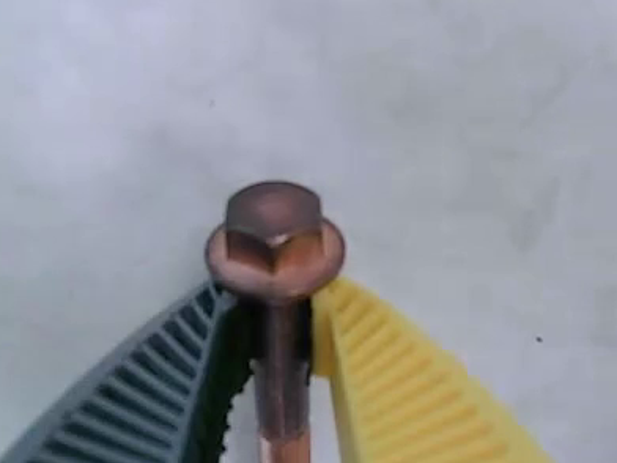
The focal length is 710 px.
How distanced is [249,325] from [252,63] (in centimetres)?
4.7

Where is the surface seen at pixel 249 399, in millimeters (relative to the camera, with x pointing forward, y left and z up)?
(148, 12, -34)

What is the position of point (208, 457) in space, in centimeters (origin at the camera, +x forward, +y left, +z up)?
(9.3, 1.3, -2.9)

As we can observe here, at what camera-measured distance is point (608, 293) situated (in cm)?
13.7

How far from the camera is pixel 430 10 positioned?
4.84 inches

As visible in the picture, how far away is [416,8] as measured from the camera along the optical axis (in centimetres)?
12.3

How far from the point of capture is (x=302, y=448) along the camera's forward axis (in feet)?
0.449

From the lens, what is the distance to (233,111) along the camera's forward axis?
0.433 feet

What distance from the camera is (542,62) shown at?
0.124m

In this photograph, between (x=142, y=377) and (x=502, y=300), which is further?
(x=502, y=300)

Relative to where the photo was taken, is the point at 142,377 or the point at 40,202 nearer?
the point at 142,377

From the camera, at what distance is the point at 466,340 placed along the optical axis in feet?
0.469

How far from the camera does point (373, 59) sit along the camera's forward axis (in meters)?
0.127

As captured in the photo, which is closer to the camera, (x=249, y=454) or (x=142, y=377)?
(x=142, y=377)

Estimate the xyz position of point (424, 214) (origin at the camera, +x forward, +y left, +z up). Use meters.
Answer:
(0.135, -0.022, 0.003)

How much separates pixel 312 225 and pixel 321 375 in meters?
0.026

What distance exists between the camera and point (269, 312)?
11.4cm

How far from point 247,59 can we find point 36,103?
0.137 ft

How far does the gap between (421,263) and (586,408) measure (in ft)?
0.148

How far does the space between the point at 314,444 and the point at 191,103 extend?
0.074 metres
